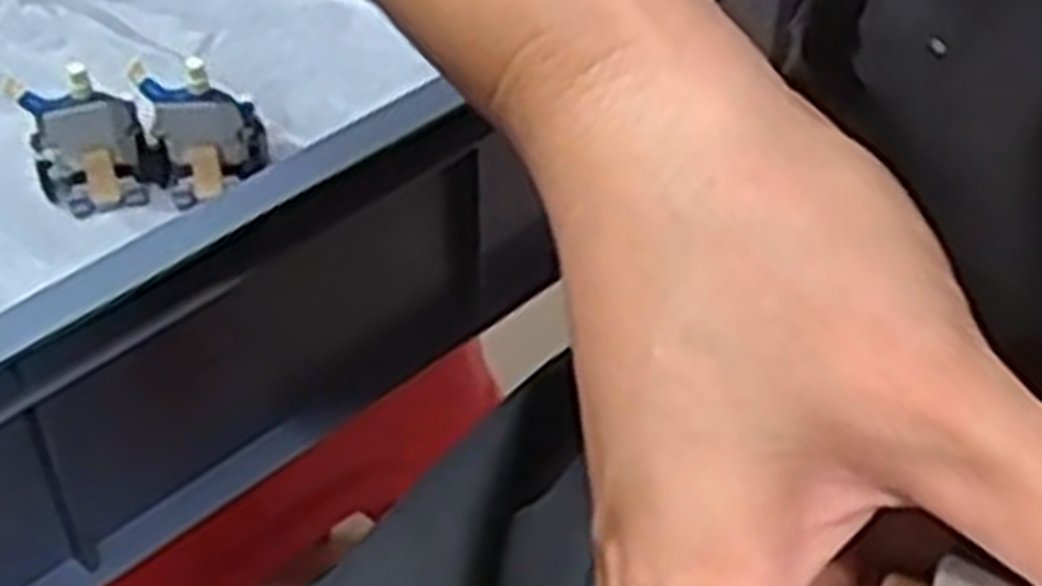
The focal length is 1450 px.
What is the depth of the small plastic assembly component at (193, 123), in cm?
62.2
